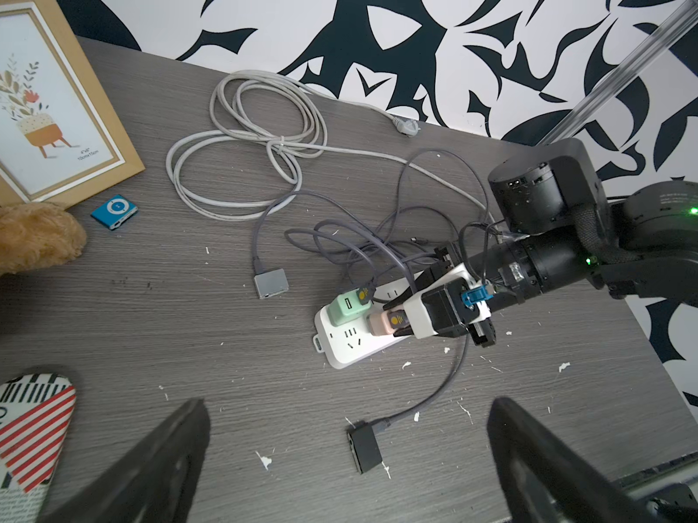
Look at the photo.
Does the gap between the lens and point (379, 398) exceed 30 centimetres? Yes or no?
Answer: Yes
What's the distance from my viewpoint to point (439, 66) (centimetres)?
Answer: Approximately 64.5 centimetres
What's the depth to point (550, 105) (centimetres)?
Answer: Approximately 80.0 centimetres
